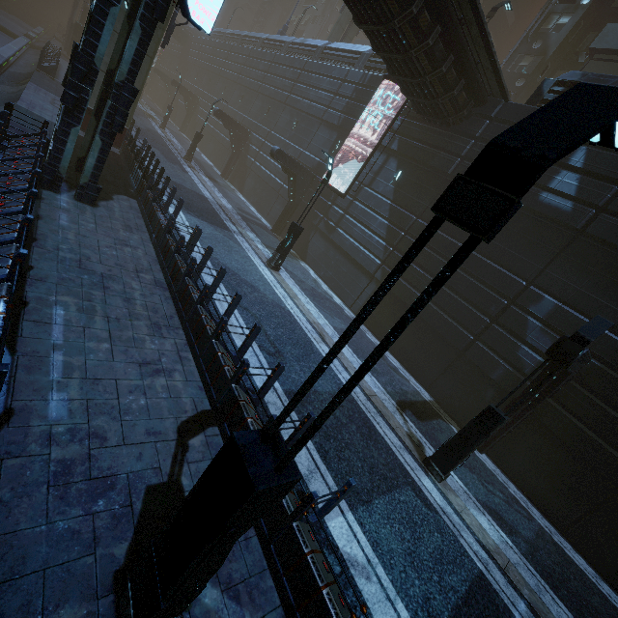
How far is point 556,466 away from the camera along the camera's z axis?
34.2 ft

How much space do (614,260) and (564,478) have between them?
295 inches

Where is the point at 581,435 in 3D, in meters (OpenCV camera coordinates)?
(8.82, 4.07, 9.99)

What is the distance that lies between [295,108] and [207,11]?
18.6 m

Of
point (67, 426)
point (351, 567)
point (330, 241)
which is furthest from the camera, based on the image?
point (330, 241)

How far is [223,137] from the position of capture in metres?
33.1

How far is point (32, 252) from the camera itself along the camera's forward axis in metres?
6.47

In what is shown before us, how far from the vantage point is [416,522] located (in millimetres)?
6555

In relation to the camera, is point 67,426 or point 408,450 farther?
point 408,450

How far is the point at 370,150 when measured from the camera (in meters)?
18.8

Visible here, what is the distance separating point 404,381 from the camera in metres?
13.1

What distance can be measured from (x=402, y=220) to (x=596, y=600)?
14861 mm

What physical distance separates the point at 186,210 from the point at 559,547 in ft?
62.0

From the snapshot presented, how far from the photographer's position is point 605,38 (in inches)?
774

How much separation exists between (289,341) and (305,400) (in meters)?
2.54

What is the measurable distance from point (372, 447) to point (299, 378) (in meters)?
2.56

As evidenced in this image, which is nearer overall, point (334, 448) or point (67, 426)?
point (67, 426)

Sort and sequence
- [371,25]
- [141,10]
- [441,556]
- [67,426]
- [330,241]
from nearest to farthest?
[67,426] < [441,556] < [141,10] < [371,25] < [330,241]

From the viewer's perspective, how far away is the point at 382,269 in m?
16.3

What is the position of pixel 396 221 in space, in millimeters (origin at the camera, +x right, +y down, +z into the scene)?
(4613, -4613, 16312)

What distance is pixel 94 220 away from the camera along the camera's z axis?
9023mm

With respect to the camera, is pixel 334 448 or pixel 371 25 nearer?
pixel 334 448

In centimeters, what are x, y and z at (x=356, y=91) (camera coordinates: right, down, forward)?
(314, -1431, 2031)
